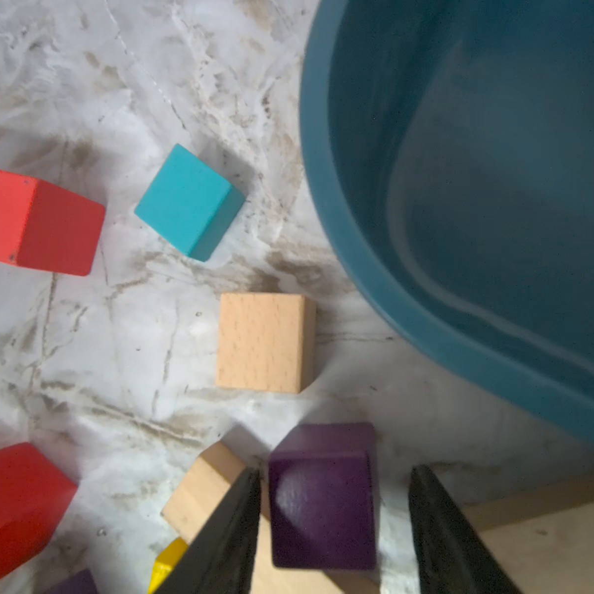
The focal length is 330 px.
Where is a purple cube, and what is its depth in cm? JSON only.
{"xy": [321, 465], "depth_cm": 8.5}
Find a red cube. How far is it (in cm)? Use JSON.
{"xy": [8, 217], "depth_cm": 11.6}
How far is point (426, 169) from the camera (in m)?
0.12
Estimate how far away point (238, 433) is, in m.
0.13
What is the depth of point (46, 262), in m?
0.12
